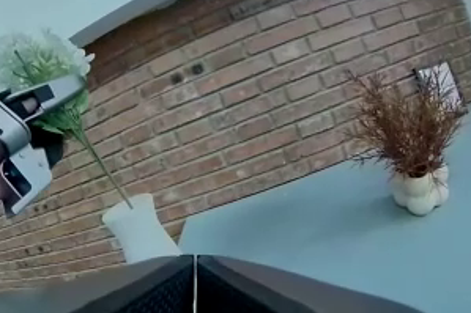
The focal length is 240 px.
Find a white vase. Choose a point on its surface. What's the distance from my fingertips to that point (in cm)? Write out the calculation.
Where the fingertips would meet: pixel (187, 251), depth ≈ 10.7 cm
White vase: pixel (139, 228), depth ≈ 30.8 cm
Forward = object depth − fingertip depth = 30.8 − 10.7 = 20.1 cm
Right of the fingertips ≈ -7.8 cm
Down from the fingertips ≈ 6.9 cm
Total distance = √(forward² + right² + down²) = √(20.1² + (-7.8)² + 6.9²) = 22.6 cm
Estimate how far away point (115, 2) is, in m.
0.57
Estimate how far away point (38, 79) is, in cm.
25.1
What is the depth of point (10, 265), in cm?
96.7
